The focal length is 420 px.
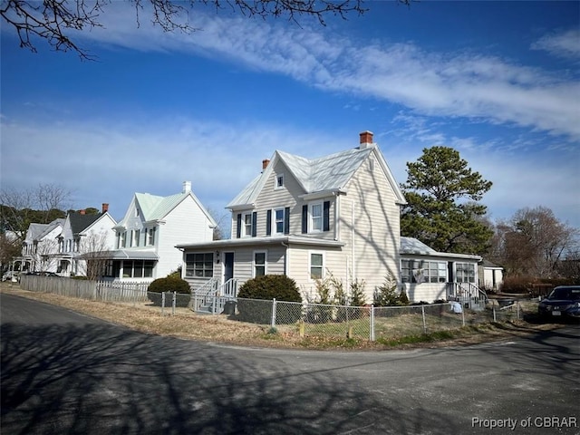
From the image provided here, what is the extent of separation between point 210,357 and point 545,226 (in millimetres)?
58695

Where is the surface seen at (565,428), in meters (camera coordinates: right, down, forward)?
(3.84, 2.94, 5.93)

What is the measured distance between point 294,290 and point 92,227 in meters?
38.6

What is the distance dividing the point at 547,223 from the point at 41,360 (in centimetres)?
6185

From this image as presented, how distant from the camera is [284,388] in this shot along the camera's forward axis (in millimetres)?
7801

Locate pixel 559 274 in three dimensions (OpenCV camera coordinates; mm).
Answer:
(32481, 6824, 51156)

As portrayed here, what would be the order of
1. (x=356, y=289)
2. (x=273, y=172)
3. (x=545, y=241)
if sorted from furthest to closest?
(x=545, y=241)
(x=273, y=172)
(x=356, y=289)

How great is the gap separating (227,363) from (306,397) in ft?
11.0

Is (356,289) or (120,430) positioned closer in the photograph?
(120,430)

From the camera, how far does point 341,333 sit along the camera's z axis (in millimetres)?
14875

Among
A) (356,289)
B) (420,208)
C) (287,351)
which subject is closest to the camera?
(287,351)

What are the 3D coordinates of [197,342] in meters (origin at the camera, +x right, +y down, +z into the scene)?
(-3.01, 4.04, 13.76)

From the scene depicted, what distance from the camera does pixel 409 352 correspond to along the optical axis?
41.3 feet

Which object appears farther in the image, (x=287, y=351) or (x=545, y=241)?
(x=545, y=241)

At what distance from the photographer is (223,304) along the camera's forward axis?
2064cm

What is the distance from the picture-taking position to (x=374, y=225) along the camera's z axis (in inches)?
960

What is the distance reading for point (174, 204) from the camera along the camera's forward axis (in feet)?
129

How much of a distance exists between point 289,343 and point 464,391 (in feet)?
22.2

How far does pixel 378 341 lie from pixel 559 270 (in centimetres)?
4804

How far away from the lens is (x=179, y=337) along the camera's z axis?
14.7 m

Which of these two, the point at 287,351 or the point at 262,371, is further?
the point at 287,351

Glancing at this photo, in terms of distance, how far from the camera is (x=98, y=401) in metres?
6.77

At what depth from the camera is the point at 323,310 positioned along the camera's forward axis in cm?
1850
